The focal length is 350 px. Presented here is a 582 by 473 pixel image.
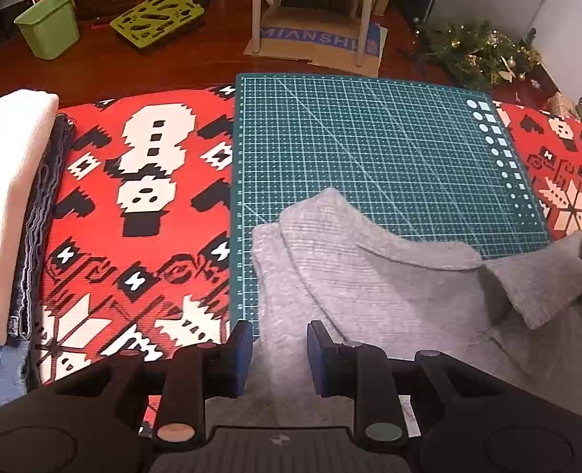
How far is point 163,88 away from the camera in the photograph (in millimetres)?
1041

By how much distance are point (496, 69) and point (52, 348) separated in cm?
154.9

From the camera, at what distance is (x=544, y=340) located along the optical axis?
0.22 meters

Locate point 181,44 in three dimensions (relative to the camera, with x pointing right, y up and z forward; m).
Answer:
(-0.405, 0.726, 1.149)

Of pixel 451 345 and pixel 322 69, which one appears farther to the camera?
pixel 322 69

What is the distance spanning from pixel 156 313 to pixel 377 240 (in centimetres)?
16.1

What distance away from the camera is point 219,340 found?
0.22m

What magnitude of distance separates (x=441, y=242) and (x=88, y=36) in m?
1.65

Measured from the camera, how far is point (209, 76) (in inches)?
42.20

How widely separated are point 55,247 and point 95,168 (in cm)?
7.9

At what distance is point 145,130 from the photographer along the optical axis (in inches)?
11.82

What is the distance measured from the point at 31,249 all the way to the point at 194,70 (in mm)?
1048

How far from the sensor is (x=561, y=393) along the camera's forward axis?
0.660ft

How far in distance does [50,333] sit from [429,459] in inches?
10.31

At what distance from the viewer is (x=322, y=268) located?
228mm

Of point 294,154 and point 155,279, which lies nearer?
point 155,279

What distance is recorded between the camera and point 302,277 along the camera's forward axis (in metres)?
0.22

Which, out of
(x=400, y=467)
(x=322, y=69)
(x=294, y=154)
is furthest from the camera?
(x=322, y=69)

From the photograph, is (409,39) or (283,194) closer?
(283,194)

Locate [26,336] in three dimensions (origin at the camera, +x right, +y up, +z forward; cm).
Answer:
(-18.4, -6.8, 18.8)

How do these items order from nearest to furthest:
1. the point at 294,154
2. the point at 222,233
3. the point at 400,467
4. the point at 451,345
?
the point at 400,467 → the point at 451,345 → the point at 222,233 → the point at 294,154

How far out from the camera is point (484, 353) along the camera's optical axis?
21.9 centimetres

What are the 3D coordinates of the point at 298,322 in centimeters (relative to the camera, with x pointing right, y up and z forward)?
(0.5, -5.3, 21.4)
